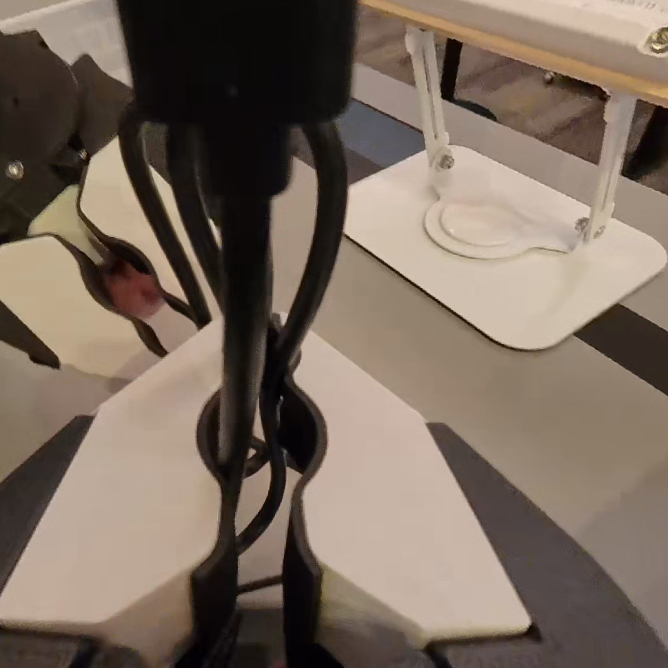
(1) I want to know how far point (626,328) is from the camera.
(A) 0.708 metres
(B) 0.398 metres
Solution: B
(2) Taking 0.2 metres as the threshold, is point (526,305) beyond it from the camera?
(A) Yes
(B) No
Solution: A
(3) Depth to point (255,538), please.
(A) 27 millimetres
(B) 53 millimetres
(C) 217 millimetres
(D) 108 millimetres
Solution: C
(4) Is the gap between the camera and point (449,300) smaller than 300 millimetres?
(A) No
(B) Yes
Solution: A
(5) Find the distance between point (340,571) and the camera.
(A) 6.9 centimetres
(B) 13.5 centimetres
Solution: A
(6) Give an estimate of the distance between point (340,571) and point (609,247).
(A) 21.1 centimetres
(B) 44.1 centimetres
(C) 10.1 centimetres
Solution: B
